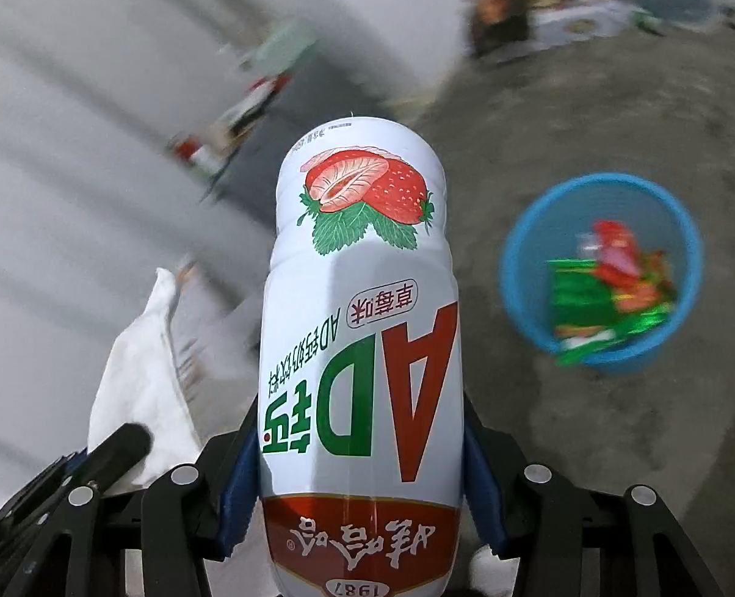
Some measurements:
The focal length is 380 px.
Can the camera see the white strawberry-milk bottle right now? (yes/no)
yes
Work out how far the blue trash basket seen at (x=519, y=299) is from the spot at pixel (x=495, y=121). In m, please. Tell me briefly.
Estimated: 0.690 metres.
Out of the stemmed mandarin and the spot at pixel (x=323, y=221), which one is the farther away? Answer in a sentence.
I don't see the stemmed mandarin anywhere in the frame.
